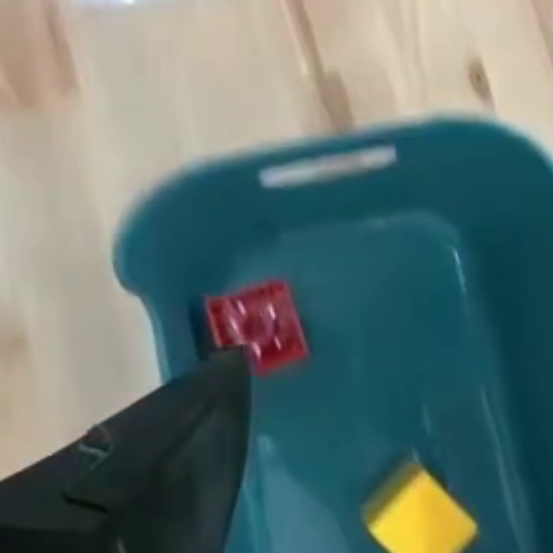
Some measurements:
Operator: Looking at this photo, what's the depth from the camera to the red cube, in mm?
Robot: about 255 mm
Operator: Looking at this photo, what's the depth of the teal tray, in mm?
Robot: about 212 mm
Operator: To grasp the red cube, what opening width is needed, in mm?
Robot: about 35 mm
